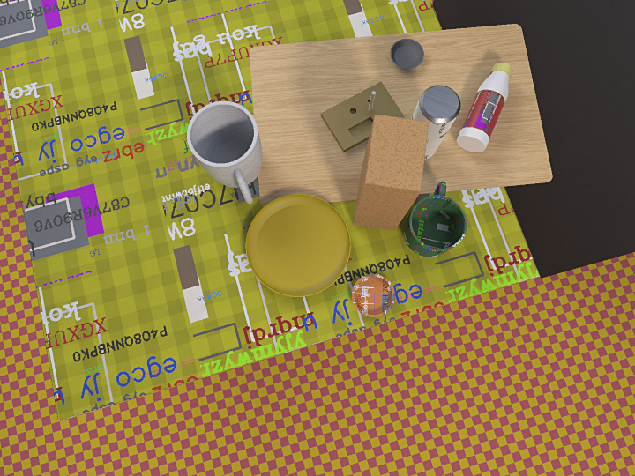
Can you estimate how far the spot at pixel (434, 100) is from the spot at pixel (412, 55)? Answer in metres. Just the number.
0.20
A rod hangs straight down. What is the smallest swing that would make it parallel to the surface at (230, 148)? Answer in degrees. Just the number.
90
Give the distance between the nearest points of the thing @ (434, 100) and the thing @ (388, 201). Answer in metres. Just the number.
0.03
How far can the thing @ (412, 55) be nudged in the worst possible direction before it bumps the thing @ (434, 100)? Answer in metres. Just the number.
0.10
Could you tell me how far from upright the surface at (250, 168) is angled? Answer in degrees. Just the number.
3
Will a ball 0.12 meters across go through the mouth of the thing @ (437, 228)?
nope
